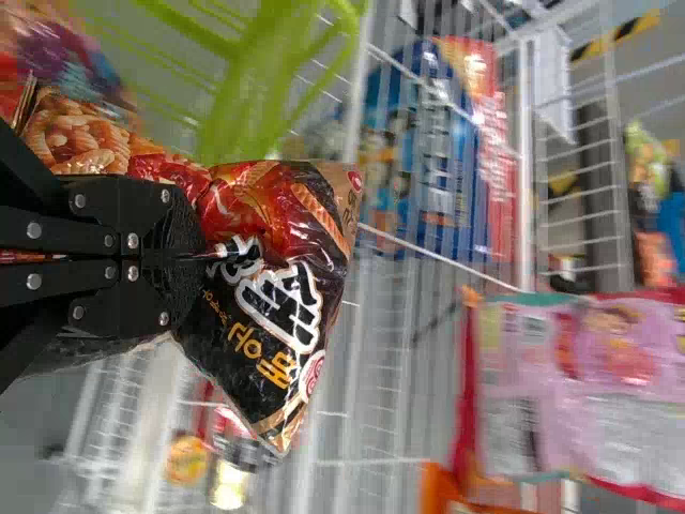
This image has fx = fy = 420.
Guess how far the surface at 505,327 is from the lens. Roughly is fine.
0.33 m.
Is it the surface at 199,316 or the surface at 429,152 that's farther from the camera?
The surface at 429,152.
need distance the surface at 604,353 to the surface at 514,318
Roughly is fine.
0.07 m.
